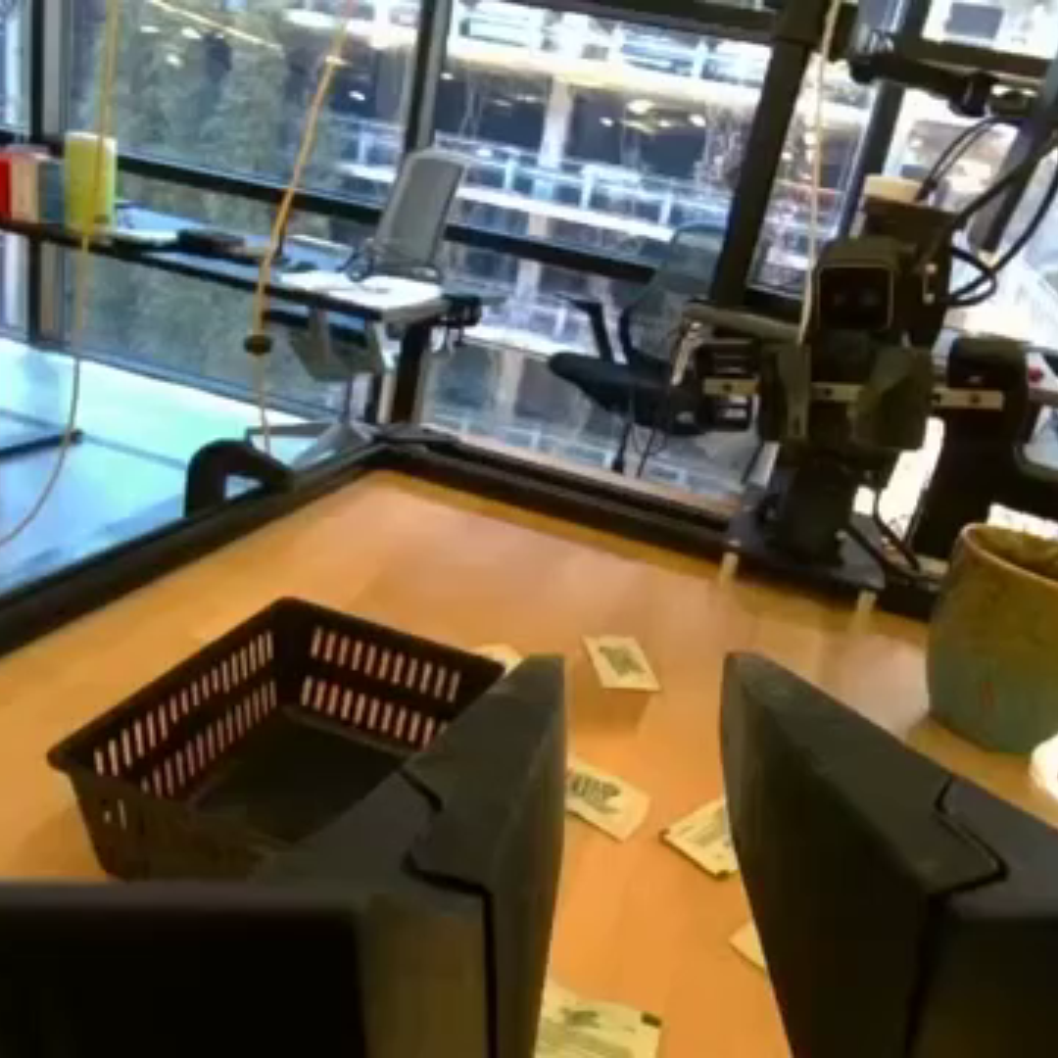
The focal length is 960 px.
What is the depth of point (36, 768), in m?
0.38
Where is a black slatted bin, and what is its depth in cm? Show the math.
Location: (277, 724)
Endpoints: (94, 848), (413, 638)
Size in pixels = √((413 - 94)² + (848 - 638)²) = 382 px
Physical size ≈ 15.8 cm
Depth = focal length · physical size / size in pixels = 960 · 15.8 / 382 = 39.7 cm
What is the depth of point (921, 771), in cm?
7.6
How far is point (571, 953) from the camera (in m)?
0.34
